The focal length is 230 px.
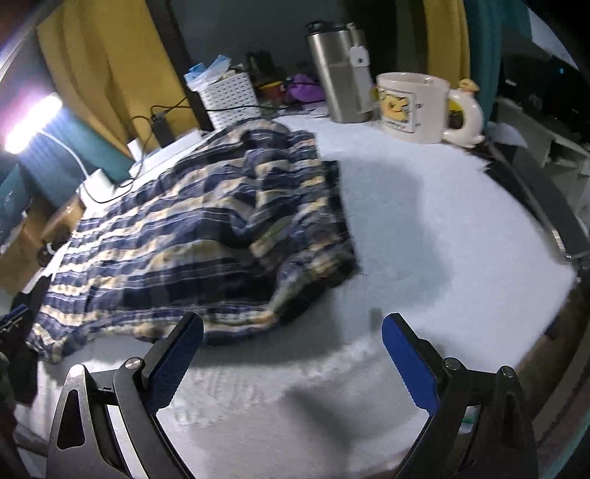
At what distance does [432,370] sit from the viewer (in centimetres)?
6.2

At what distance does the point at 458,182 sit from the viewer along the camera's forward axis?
17.5 centimetres

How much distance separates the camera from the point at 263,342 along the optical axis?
133 mm

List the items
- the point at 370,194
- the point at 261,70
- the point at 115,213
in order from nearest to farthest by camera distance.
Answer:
1. the point at 370,194
2. the point at 115,213
3. the point at 261,70

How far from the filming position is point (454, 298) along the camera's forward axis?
0.12 metres

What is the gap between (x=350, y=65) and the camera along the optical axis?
0.716 ft

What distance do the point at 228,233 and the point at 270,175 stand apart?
0.05m

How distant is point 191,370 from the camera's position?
12.8 centimetres

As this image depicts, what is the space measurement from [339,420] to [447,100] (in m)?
0.32

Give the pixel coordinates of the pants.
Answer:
(206, 235)

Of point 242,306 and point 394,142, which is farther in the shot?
point 394,142

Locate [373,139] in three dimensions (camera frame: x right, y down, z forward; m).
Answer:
(0.103, -0.143, 0.254)

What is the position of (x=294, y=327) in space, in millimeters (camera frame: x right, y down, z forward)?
(1, 46, 134)

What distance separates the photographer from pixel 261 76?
421 mm

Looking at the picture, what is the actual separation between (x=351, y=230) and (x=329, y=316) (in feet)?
0.23

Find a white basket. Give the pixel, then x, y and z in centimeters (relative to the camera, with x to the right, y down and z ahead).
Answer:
(228, 97), at (-11.9, -28.6, 34.1)

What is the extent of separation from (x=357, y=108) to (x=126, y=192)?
1.507 feet

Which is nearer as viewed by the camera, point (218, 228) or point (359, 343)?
point (359, 343)

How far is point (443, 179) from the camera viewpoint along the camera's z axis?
18.3cm
